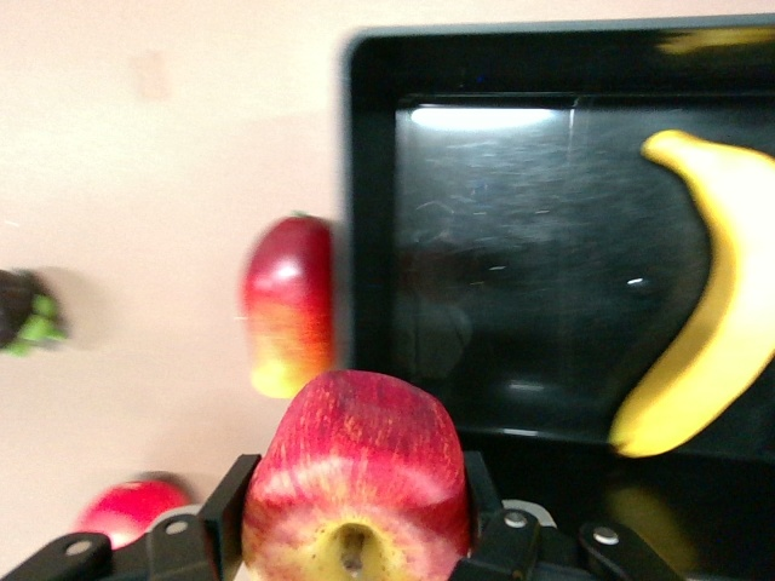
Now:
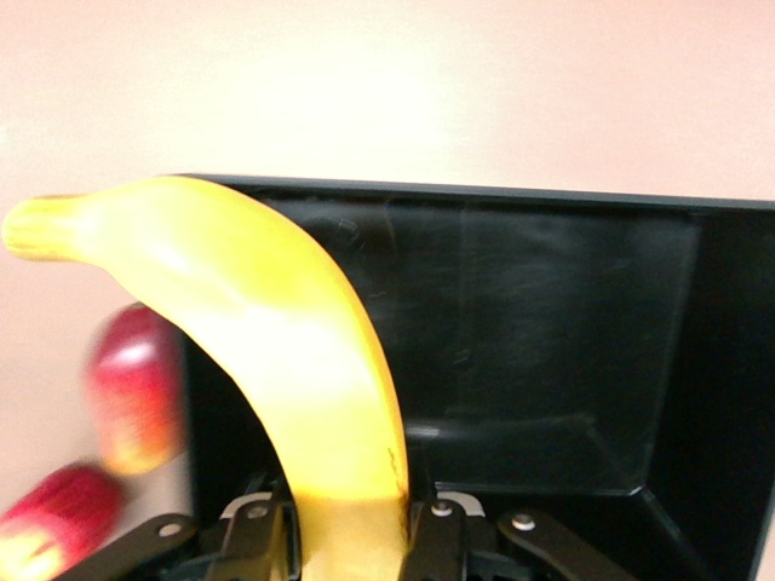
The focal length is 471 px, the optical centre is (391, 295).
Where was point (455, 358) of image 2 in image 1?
[625, 291]
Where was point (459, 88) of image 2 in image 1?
out of view
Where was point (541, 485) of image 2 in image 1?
[726, 455]
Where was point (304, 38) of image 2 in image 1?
out of view
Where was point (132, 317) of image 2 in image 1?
[276, 228]
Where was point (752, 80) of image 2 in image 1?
out of view
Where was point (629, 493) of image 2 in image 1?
out of view
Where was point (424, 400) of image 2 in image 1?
[583, 340]
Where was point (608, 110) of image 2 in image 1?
out of view
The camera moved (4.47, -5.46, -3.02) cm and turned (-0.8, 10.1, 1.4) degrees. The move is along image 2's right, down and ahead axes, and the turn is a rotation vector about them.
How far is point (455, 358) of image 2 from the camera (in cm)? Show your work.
Same point in image 1: (625, 291)
Lens distortion: small
Corrected for the turn = (625, 291) rotated by (0.8, -10.1, -1.4) degrees = (529, 281)
Parallax in y = 281 - 358 = -77 px
Pixels from centre = 281 - 295 = -14 px
Depth = (focal length * move down - pixels from centre * move ahead) / parallax = (471 * (-5.46) - (-14) * (-3.02)) / (-77) = (-2571.66 - 42.28) / (-77) = -2613.94 / (-77) = 33.9 cm
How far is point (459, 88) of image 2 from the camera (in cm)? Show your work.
Same point in image 1: out of view, so can't triangulate
Depth ≈ 28.9 cm
